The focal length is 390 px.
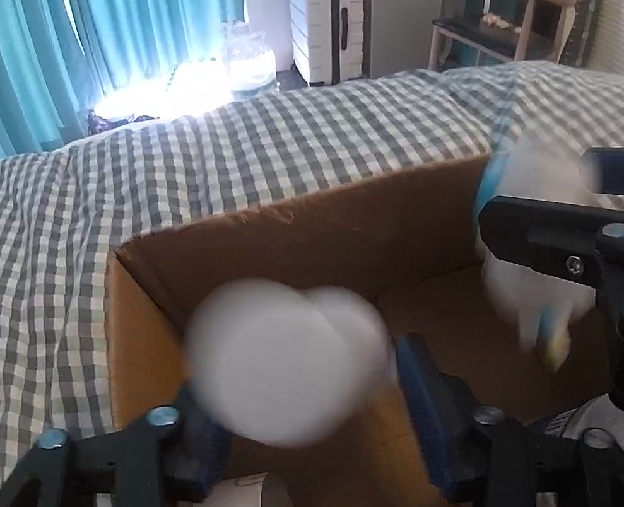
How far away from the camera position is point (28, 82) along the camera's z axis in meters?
1.060

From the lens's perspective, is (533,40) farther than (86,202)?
Yes

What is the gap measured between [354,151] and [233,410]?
279 mm

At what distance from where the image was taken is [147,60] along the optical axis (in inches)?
72.87

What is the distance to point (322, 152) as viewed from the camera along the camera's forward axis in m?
0.326

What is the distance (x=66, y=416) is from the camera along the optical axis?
0.644ft

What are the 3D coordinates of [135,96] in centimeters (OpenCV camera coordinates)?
(-94.4, -83.1, 179.9)

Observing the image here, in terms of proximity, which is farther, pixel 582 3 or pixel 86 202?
pixel 582 3

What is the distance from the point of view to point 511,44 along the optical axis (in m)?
1.238

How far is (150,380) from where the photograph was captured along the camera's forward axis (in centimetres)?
14.0

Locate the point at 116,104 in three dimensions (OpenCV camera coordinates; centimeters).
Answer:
(-103.8, -77.5, 175.8)

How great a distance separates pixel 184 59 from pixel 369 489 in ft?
7.437

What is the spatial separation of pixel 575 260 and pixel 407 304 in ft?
0.555

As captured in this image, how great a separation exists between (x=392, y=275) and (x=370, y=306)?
0.088ft

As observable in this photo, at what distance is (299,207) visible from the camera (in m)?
0.159

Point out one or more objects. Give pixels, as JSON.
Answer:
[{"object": "plain white bottle", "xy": [276, 361]}]

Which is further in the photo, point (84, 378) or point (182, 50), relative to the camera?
point (182, 50)

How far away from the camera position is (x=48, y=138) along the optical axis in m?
1.232
